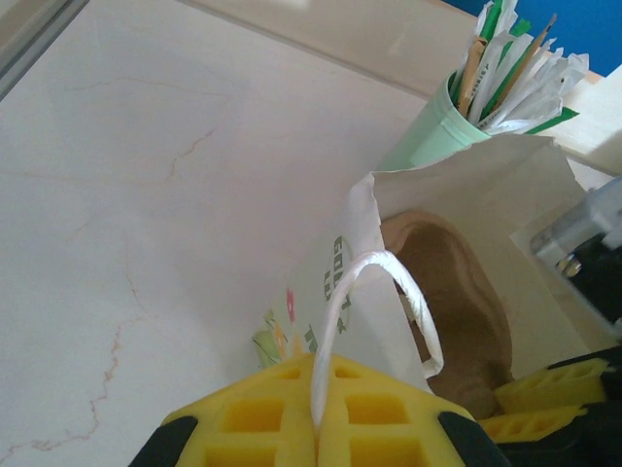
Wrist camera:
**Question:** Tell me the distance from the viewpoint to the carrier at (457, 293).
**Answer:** The carrier at (457, 293) sits about 21.5 centimeters away.

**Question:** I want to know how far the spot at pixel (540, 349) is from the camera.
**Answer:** Its depth is about 21.0 centimeters.

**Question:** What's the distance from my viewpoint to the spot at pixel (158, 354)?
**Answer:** Maybe 32.4 centimeters.

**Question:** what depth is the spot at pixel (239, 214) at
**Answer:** The depth is 41.6 centimeters.

